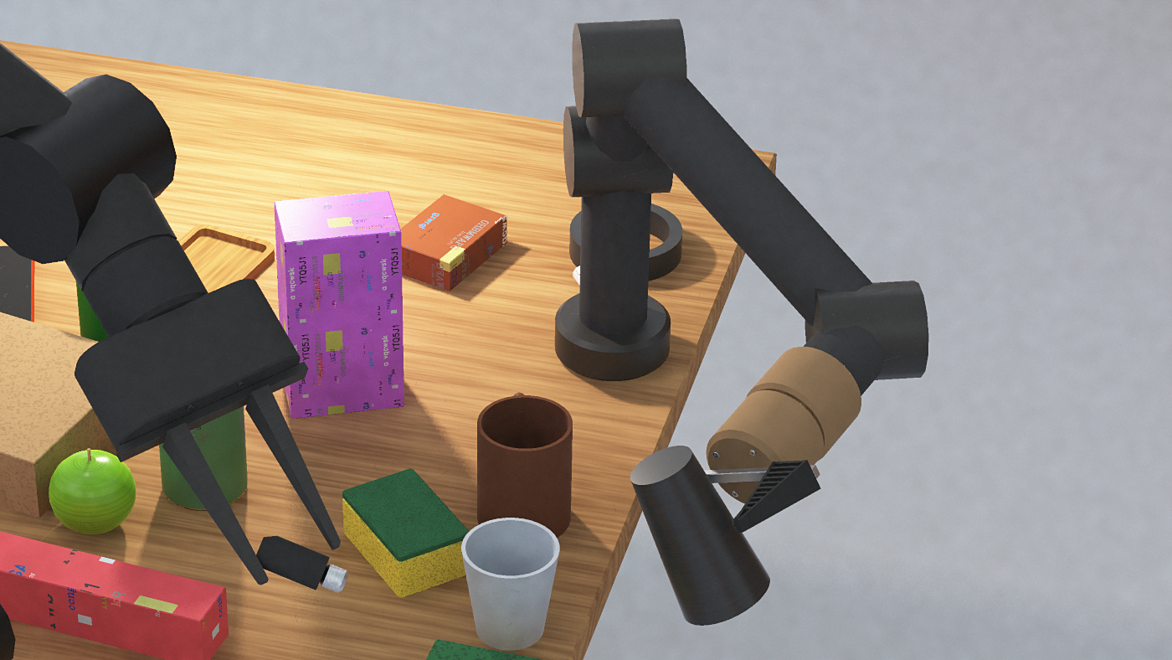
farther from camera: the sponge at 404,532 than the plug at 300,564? Yes
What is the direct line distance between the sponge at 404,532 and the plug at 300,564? About 1.7 feet.
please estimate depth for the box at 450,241 Roughly 8.8 feet from the viewpoint.
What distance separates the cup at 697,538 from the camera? 7.1 feet, roughly.
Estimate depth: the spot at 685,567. Roughly 7.1 feet from the viewpoint.
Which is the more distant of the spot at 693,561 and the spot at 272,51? That's the spot at 272,51.
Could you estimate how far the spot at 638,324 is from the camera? 8.4 feet.
